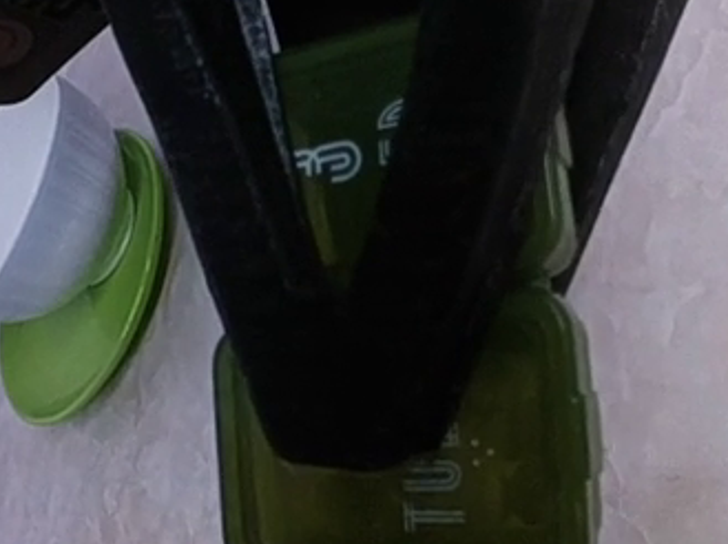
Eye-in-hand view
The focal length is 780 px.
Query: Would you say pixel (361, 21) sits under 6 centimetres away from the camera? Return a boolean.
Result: false
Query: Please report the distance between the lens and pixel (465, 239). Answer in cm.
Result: Estimated at 6.4 centimetres.
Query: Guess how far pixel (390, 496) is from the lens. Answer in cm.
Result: I'd say 7.4 centimetres.
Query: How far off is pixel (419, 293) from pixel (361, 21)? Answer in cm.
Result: Close to 3.1 centimetres.
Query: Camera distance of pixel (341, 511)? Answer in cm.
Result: 7.7 centimetres or so.
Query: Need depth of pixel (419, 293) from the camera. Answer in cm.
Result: Close to 6.7 centimetres.
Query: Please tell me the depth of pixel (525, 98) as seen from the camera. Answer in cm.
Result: Pixel (525, 98) sits about 6.1 centimetres away.
